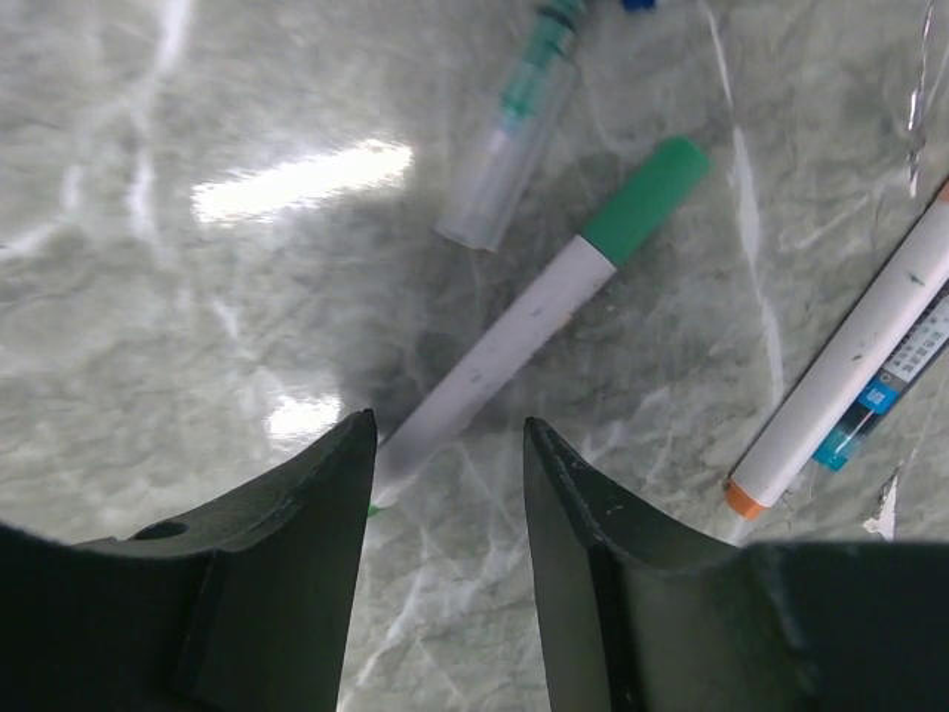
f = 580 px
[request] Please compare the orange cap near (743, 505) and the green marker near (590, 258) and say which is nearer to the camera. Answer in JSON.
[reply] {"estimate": "green marker"}
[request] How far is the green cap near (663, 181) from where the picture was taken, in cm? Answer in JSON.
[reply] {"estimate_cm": 12.9}
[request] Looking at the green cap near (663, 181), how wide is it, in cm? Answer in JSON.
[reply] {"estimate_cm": 1.2}
